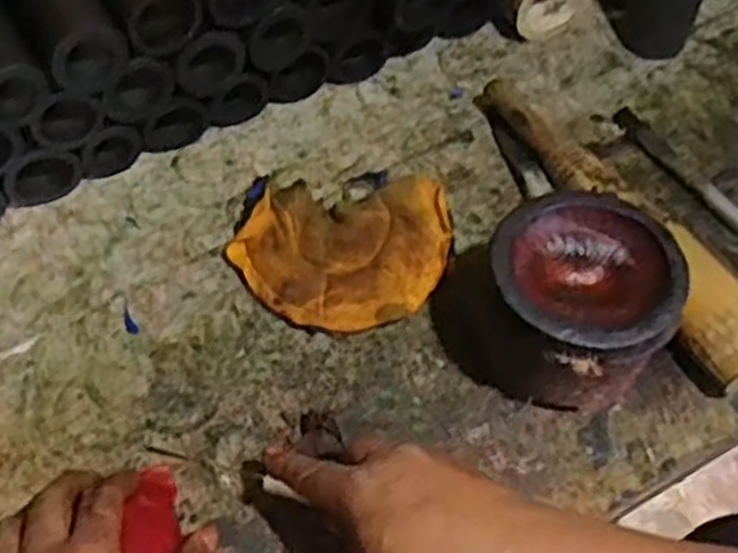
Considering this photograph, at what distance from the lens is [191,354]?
570 millimetres

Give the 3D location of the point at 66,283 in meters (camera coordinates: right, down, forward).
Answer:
(-0.213, 0.005, 0.598)

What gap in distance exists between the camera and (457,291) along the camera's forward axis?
1.932 ft

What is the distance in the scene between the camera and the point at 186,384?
0.557 m

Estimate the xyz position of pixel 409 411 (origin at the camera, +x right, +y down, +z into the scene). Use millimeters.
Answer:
(25, 85, 552)

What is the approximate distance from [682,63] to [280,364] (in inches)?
17.19

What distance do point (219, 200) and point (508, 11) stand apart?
0.959 ft

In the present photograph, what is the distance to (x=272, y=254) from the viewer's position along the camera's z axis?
1.943 ft

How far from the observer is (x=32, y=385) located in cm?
55.3

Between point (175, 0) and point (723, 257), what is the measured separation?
41.9 cm

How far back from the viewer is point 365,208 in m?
0.619

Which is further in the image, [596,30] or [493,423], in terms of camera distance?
[596,30]

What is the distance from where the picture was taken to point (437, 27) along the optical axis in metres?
0.718

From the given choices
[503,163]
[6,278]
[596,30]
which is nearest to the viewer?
[6,278]

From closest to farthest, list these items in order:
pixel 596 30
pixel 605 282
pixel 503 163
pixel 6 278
1. pixel 605 282
2. pixel 6 278
3. pixel 503 163
4. pixel 596 30

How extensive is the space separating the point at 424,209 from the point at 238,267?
0.137 metres

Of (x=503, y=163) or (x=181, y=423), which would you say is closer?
(x=181, y=423)

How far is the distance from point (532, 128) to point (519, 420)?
22.8 cm

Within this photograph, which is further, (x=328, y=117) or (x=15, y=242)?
(x=328, y=117)

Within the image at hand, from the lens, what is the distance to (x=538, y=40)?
2.481ft

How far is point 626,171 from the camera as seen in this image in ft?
2.212

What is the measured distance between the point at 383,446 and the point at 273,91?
34.6 centimetres

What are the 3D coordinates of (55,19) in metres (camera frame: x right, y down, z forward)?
(-0.206, -0.169, 0.557)
